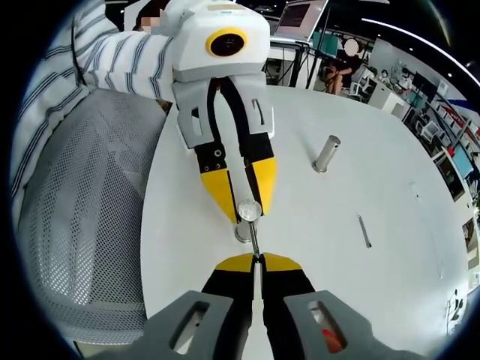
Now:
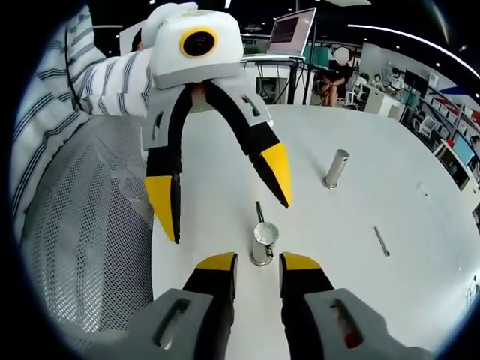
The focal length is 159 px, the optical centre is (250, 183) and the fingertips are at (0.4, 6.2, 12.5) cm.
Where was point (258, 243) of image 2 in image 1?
[242, 220]
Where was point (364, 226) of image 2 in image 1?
[349, 213]
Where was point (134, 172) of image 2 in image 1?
[131, 145]
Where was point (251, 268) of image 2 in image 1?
[235, 245]
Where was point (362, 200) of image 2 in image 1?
[350, 188]
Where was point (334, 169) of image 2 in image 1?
[325, 153]
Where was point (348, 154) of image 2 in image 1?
[339, 141]
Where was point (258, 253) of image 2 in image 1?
[242, 230]
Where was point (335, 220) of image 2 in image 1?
[320, 203]
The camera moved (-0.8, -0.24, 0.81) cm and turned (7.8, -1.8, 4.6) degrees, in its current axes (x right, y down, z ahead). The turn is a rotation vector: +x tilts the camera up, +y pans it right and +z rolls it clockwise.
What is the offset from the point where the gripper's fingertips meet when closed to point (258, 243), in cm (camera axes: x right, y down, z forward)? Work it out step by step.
In image 1: (242, 220)
Lens distortion: small
Without the rotation = (242, 220) rotated by (-7.8, 1.8, -4.6) degrees = (251, 244)
Shift in x = 251 − 258 = -7 px, too small to triangulate
Depth ≈ 11.5 cm
Right of the camera ≈ 0.6 cm
Down from the camera ≈ 4.6 cm
Offset = (right, down, depth) − fingertips = (0.6, 4.6, 11.5) − (0.4, 6.2, 12.5) = (0.2, -1.6, -1.0) cm
Between the fingers? maybe
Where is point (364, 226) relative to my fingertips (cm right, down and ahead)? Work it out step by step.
In image 1: (349, 213)
Lens distortion: too large to triangulate
Depth ≈ 18.4 cm
Right of the camera ≈ 16.8 cm
Down from the camera ≈ 6.3 cm
Offset = (right, down, depth) − fingertips = (16.8, 6.3, 18.4) − (0.4, 6.2, 12.5) = (16.4, 0.1, 5.9) cm
Between the fingers? no
